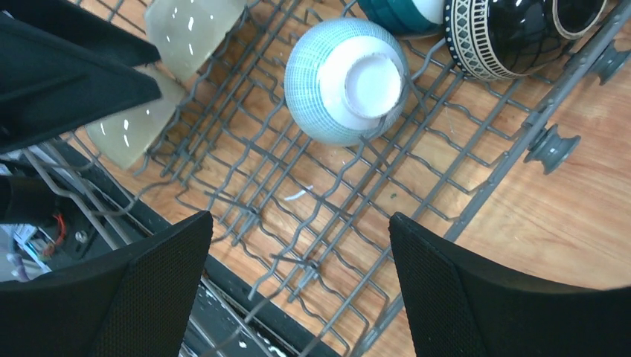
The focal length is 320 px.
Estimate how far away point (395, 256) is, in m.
0.14
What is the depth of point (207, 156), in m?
0.38
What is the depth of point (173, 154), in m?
0.38
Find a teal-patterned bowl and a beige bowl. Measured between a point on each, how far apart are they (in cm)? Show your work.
Teal-patterned bowl: pixel (347, 71), depth ≈ 23.3 cm
Beige bowl: pixel (126, 132), depth ≈ 31.3 cm
Offset in the image plane ≈ 21.1 cm
Depth offset = 31.3 - 23.3 = 8.0 cm
Straight-line distance = sqrt(offset in the image plane^2 + depth offset^2) = sqrt(21.1^2 + 8.0^2) = 22.6 cm
